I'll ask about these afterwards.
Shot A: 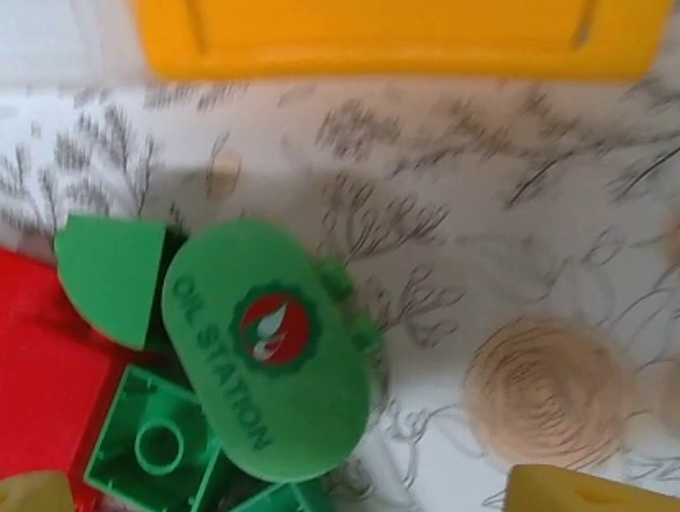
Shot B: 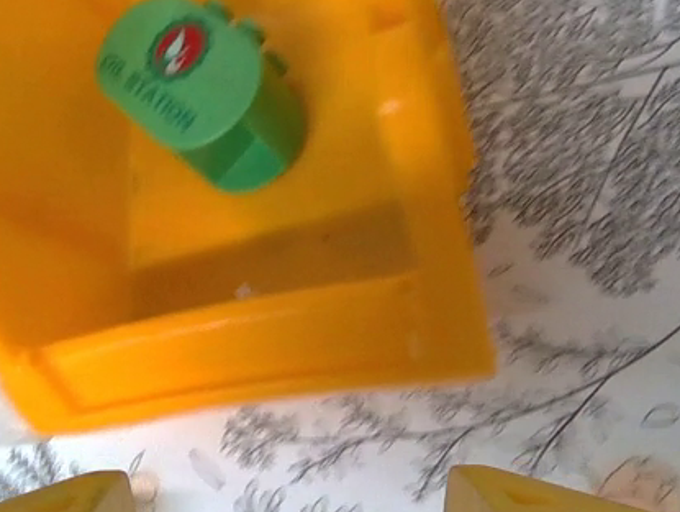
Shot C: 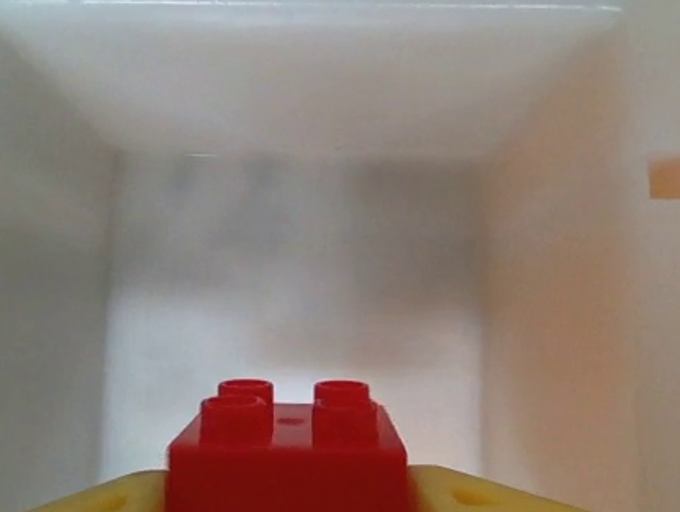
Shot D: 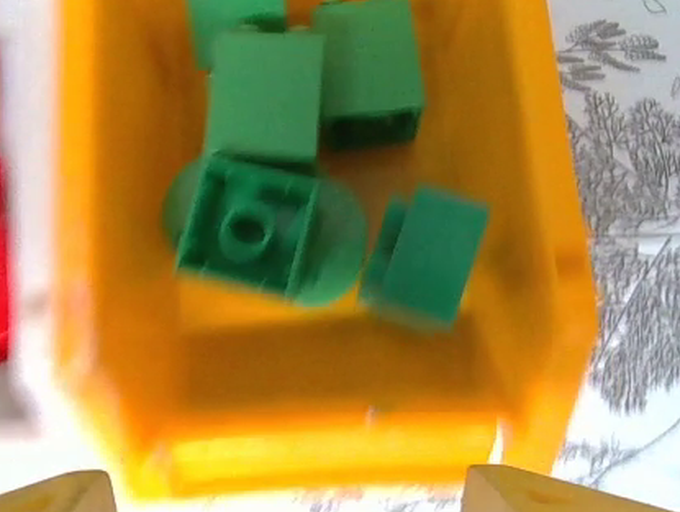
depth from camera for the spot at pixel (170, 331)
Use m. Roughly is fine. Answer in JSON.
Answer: {"result_m": 0.20}
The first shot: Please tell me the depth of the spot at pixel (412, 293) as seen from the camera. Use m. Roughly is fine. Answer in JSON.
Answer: {"result_m": 0.17}
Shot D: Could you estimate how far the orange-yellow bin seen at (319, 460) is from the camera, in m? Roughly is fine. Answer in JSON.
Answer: {"result_m": 0.17}
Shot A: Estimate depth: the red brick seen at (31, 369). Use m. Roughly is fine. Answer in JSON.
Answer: {"result_m": 0.16}
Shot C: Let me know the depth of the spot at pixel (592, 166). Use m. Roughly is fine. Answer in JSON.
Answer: {"result_m": 0.11}
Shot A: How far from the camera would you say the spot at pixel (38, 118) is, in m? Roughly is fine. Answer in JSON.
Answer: {"result_m": 0.20}
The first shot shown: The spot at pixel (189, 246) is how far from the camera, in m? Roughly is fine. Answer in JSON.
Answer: {"result_m": 0.15}
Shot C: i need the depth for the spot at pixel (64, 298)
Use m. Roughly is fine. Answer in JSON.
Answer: {"result_m": 0.14}
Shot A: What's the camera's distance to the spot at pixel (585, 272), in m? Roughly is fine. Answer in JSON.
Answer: {"result_m": 0.17}
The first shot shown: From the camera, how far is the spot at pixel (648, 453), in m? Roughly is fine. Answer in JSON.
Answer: {"result_m": 0.16}
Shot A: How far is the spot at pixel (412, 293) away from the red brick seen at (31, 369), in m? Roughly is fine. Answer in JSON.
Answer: {"result_m": 0.10}
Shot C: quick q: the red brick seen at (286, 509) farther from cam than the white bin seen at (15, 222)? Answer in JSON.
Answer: {"result": false}
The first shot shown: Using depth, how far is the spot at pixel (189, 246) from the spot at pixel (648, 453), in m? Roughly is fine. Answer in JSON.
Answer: {"result_m": 0.12}
